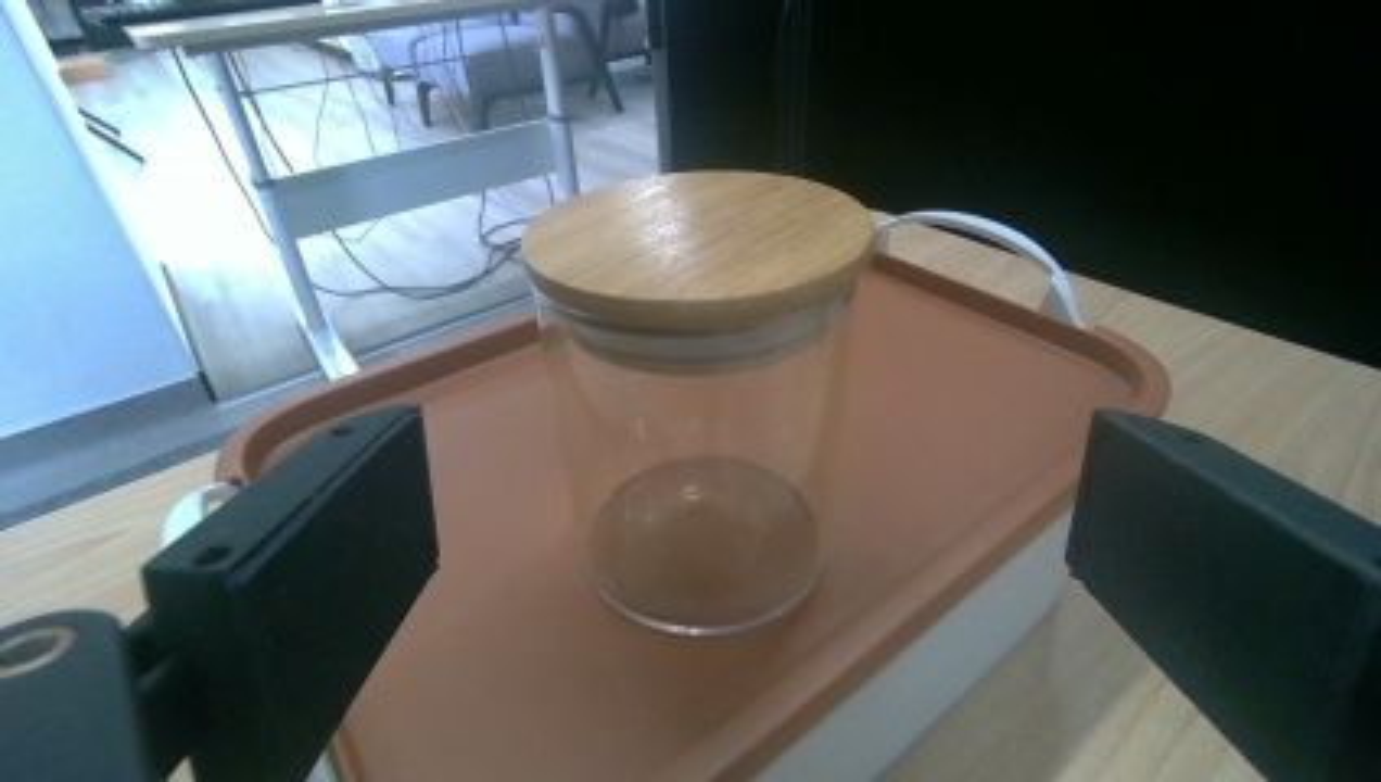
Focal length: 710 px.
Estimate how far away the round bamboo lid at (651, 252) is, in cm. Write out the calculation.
Actual size ≈ 6.1 cm
Opposite edges: (526, 252), (871, 252)
Apparent size = 871 - 526 = 345 px
Depth = focal length · actual size / apparent size = 710 · 6.1 / 345 = 12.6 cm
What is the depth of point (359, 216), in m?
1.68
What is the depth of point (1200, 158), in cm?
82.4
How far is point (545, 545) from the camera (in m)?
0.18
